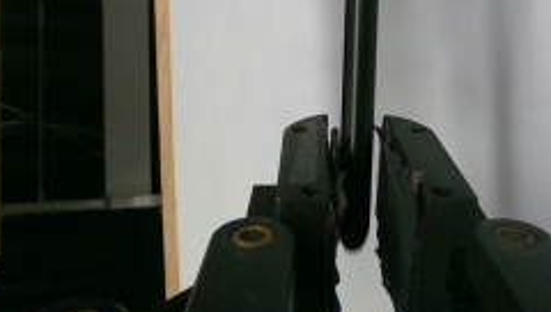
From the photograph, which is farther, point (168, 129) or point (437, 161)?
point (168, 129)

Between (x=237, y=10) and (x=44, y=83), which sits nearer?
(x=237, y=10)

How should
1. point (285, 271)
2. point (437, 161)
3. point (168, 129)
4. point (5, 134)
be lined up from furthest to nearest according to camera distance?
1. point (5, 134)
2. point (168, 129)
3. point (437, 161)
4. point (285, 271)

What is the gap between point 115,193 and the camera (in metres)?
1.725

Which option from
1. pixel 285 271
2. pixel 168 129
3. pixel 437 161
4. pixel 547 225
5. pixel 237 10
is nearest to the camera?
pixel 285 271

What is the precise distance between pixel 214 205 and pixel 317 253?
295 mm

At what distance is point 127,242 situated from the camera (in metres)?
1.978

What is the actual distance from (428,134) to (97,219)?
6.418 ft

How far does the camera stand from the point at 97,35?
1720 mm

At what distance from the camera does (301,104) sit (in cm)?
26.4

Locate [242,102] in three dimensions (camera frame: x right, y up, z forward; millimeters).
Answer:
(-21, 35, 324)

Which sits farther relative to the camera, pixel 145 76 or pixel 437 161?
pixel 145 76

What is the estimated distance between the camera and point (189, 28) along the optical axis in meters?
0.399

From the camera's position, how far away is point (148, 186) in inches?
69.64

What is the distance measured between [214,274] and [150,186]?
1758mm

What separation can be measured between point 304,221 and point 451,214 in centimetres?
2.3

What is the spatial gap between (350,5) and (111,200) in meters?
1.730

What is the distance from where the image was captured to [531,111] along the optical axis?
0.152 meters

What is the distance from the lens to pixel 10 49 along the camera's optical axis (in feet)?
5.293

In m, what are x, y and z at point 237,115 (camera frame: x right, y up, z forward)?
(-0.024, 0.027, 0.331)

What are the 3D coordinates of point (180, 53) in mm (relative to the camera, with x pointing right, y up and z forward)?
(-79, 86, 421)

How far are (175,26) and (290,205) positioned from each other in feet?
1.235

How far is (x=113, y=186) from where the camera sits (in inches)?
67.68
